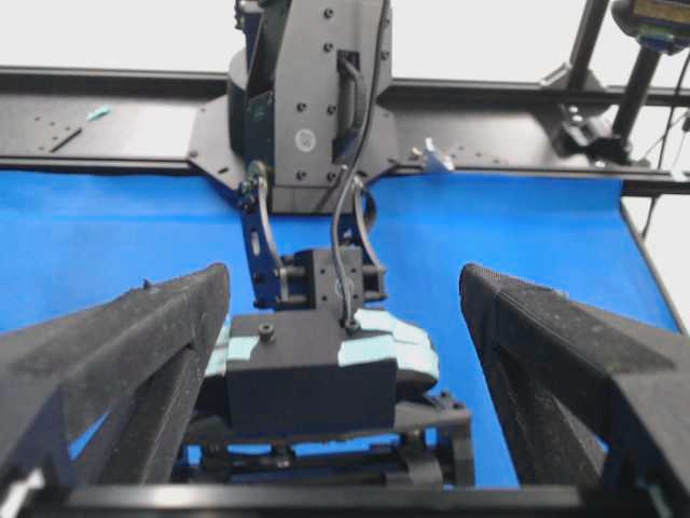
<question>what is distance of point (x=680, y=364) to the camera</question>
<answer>About 3.7 in.</answer>
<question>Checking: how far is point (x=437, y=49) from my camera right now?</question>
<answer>About 34.0 in.</answer>
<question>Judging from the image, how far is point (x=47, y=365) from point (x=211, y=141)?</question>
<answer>About 22.4 in.</answer>
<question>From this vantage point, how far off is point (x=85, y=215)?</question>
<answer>About 23.7 in.</answer>
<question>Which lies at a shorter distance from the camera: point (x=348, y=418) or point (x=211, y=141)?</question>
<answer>Point (x=348, y=418).</answer>
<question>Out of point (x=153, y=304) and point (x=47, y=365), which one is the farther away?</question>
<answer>Point (x=153, y=304).</answer>
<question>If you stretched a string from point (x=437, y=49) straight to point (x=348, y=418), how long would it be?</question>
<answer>About 27.6 in.</answer>
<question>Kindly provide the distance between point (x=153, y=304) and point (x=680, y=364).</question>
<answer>About 3.5 in.</answer>
